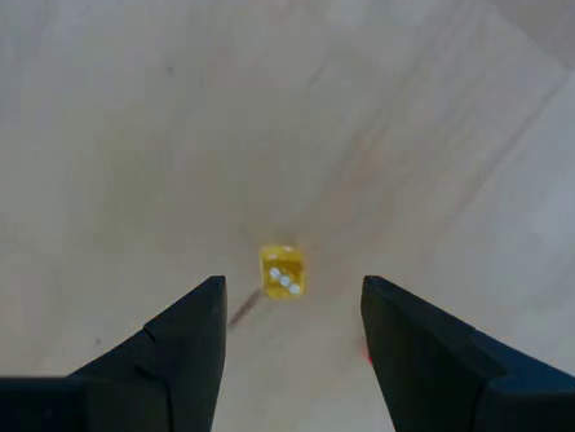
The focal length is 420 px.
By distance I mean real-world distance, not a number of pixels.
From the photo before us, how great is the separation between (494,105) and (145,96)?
0.12 meters

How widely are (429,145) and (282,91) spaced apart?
0.06m

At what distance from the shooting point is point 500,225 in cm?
16.5

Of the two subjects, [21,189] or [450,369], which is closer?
[450,369]

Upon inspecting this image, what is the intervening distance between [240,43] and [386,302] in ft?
0.34

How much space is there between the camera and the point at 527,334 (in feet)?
0.59

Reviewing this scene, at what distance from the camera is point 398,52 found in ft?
0.47

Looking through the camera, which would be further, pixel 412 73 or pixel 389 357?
pixel 412 73

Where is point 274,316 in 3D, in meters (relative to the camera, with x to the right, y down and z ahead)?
(-0.006, 0.042, 0.175)

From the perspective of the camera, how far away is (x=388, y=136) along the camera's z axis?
0.15 metres

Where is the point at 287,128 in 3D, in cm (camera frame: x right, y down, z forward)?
(0.0, -3.2, 15.6)

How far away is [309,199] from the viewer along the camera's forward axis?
16.3cm

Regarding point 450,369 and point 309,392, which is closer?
point 450,369

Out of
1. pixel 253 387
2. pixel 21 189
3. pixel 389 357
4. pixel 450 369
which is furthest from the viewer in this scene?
pixel 253 387

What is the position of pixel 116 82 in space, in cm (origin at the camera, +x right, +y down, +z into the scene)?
(-5.9, -4.6, 14.1)

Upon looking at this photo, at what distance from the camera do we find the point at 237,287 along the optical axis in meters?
0.17

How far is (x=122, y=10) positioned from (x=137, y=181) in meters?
0.06

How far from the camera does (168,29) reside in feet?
0.46

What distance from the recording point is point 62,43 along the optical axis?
13.4 cm

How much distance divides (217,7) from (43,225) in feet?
0.33

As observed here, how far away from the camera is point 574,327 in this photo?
0.595 feet

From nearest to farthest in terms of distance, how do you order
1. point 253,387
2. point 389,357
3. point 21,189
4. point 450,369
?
point 450,369, point 389,357, point 21,189, point 253,387

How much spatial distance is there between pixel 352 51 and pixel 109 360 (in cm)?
12.5
